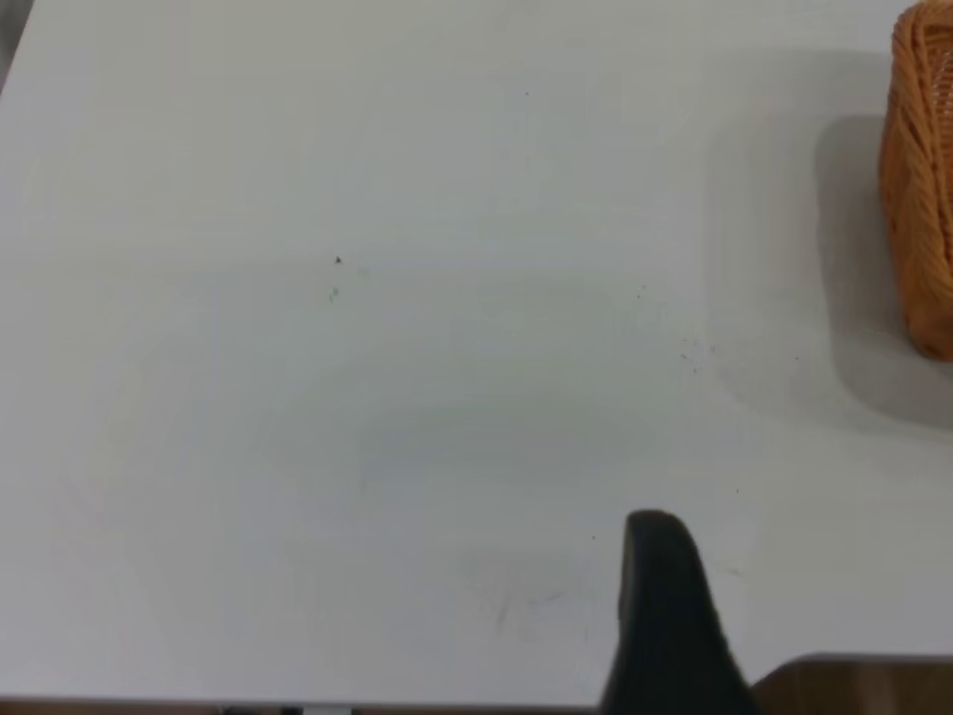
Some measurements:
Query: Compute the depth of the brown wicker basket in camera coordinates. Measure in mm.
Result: 435 mm.
